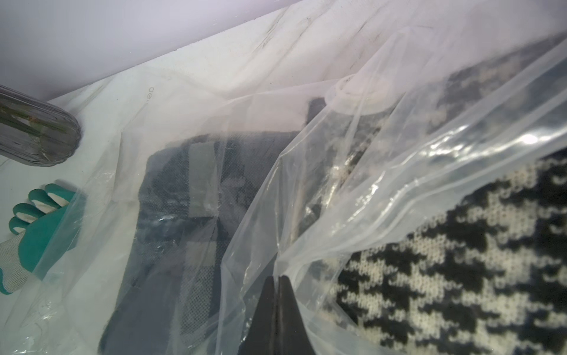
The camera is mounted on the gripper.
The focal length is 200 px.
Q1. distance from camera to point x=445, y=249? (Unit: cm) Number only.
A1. 13

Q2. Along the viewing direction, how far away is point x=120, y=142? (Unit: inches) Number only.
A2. 14

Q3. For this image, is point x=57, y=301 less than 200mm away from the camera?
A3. Nope

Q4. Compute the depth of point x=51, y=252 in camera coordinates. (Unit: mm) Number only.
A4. 304

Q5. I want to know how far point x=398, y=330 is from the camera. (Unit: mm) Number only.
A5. 130

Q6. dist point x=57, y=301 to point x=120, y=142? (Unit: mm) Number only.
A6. 242

